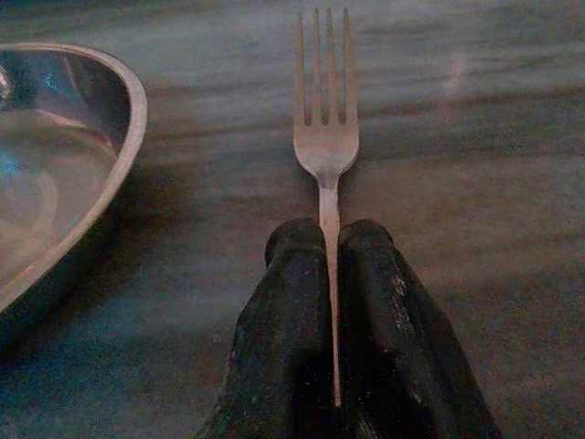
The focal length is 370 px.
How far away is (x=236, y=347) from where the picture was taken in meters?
0.06

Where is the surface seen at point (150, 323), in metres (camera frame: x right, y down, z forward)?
(-0.037, 0.028, 0.095)

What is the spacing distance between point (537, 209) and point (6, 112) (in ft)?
0.65

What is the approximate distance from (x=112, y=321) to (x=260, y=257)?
4.2cm

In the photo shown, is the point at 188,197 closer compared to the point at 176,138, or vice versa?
the point at 188,197

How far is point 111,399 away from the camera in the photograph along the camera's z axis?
0.08 meters

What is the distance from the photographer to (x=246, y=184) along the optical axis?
0.12m

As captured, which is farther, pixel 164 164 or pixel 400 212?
pixel 164 164

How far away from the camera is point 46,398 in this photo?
0.276 feet

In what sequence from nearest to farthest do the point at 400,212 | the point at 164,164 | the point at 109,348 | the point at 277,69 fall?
the point at 109,348, the point at 400,212, the point at 164,164, the point at 277,69

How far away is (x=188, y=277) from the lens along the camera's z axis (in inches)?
4.04

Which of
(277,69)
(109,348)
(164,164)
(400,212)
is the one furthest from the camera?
(277,69)

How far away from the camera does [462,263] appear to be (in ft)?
0.33

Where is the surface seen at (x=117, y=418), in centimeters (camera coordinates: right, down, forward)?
(-3.8, 4.5, 8.0)

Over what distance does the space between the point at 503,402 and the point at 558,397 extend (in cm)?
1.2

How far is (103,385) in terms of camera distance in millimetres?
85

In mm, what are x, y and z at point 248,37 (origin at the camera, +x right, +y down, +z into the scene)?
(-24, -95, 198)

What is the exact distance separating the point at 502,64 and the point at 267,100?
0.11 metres

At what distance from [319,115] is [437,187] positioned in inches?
2.08

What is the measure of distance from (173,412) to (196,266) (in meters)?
0.04

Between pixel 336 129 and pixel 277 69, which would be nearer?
pixel 336 129

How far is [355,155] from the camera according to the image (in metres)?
0.13

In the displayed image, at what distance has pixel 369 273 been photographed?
0.238 feet
